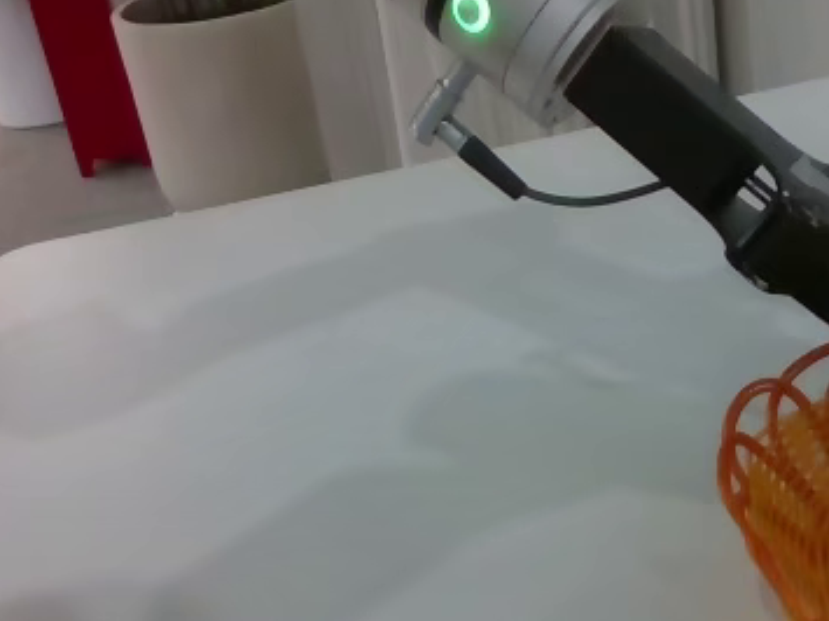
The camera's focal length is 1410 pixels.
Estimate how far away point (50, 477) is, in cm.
51.9
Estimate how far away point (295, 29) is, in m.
1.90
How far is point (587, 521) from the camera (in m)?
0.44
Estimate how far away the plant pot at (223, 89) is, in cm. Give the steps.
Physical span ≈ 22.8 cm
Edges: (138, 109), (307, 74)
Apparent span = √((307 − 138)² + (109 − 74)²) = 173 px
Depth = focal length × physical span / apparent span = 1410 × 22.8 / 173 = 185.8 cm
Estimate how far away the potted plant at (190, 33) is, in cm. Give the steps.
Physical span ≈ 22.9 cm
Edges: (119, 48), (293, 13)
Apparent span = √((293 − 119)² + (48 − 13)²) = 177 px
Depth = focal length × physical span / apparent span = 1410 × 22.9 / 177 = 182.4 cm
